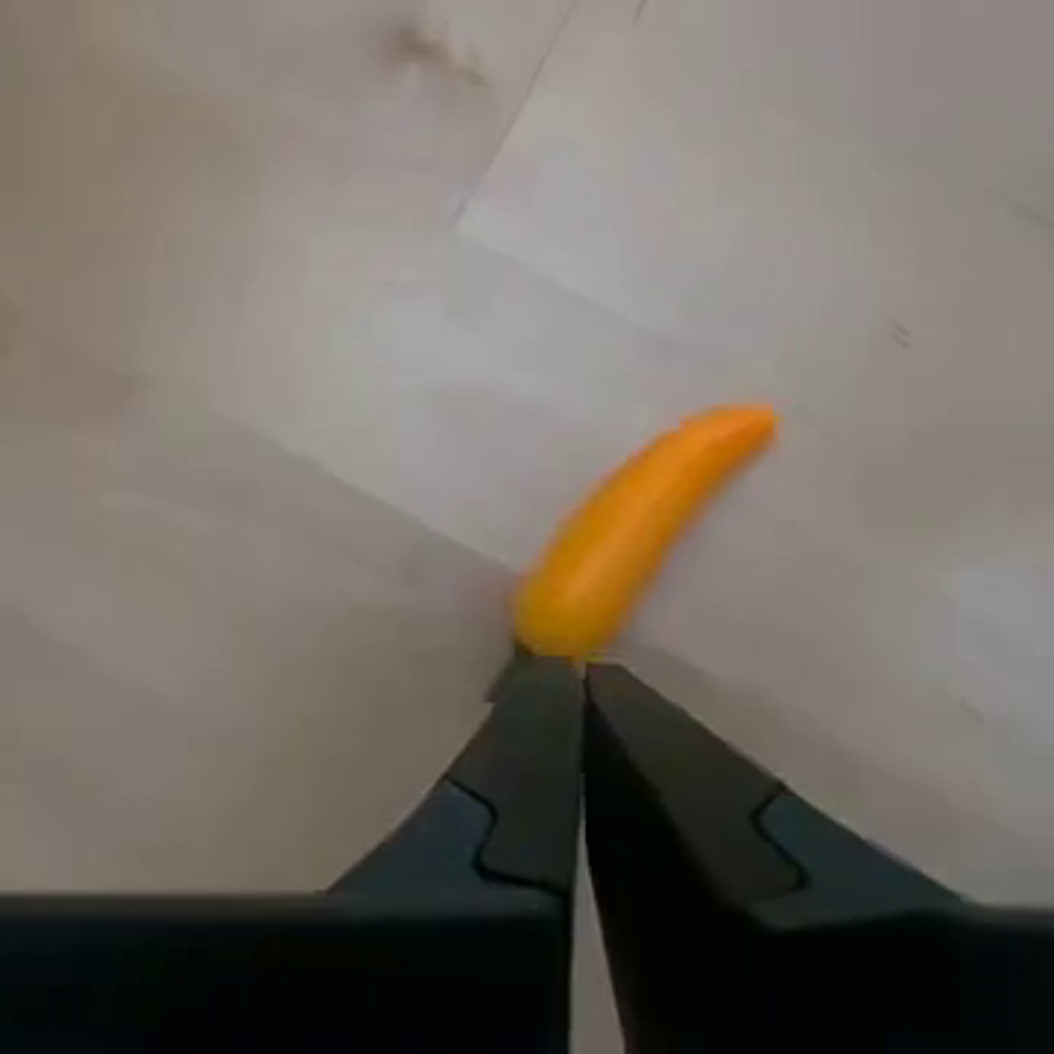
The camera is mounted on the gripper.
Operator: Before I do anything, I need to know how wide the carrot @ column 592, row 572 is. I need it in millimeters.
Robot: Best guess: 14 millimeters.
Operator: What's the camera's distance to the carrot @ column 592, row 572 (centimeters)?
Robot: I'd say 14.8 centimeters.
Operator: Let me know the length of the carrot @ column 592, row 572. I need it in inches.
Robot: About 2.0 inches.
